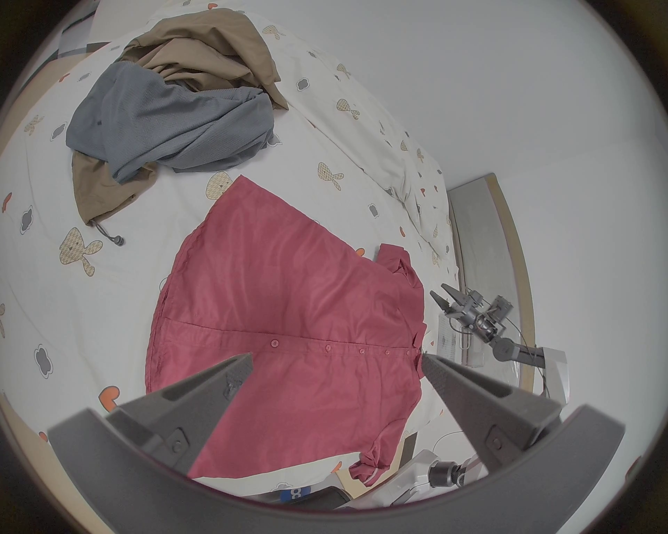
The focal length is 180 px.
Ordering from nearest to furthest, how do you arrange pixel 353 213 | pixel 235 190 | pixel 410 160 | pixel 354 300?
pixel 235 190 → pixel 354 300 → pixel 353 213 → pixel 410 160

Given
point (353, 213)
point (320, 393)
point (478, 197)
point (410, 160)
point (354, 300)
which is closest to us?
point (320, 393)

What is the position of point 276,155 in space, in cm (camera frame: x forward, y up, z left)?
(33.8, 24.0, 12.2)

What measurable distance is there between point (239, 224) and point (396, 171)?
530 millimetres

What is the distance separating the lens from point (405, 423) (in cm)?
40.5

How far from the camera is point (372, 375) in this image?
14.74 inches

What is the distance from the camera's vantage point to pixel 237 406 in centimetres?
20.2

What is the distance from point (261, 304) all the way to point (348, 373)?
227 mm

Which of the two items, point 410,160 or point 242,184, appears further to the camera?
point 410,160

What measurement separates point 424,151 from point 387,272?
0.97 meters

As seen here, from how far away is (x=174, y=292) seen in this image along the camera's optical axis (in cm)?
18.5

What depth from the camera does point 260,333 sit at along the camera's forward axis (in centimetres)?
24.7

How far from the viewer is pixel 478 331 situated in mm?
369

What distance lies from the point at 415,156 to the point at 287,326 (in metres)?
0.98

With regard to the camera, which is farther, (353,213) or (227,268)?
(353,213)

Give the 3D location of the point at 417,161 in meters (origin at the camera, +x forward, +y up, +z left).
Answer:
(0.822, 0.563, -0.445)

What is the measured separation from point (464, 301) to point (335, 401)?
0.40m

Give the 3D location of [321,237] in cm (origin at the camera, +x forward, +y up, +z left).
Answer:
(33.9, 5.8, 2.3)

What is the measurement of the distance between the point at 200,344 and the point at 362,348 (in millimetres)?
306

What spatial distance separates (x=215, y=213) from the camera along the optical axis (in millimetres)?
231

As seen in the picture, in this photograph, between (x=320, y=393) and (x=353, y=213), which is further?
(x=353, y=213)

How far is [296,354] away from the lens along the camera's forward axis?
0.28 m

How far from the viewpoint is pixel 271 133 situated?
0.30m
